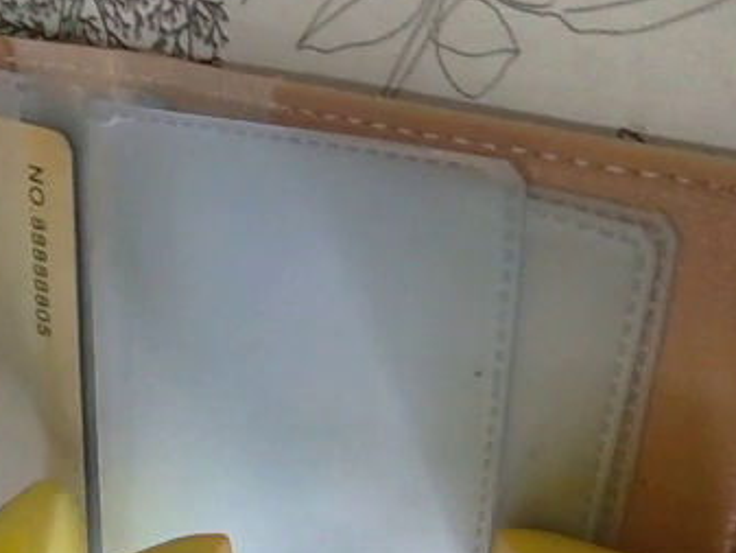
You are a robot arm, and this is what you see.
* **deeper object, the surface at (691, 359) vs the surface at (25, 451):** the surface at (25, 451)
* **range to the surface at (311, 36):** 9.5 cm
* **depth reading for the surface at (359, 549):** 10.4 cm
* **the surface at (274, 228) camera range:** 9.7 cm
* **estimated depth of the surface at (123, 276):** 11.1 cm
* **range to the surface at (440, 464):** 9.5 cm
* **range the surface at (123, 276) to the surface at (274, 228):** 2.6 cm
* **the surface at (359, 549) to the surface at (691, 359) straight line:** 4.7 cm
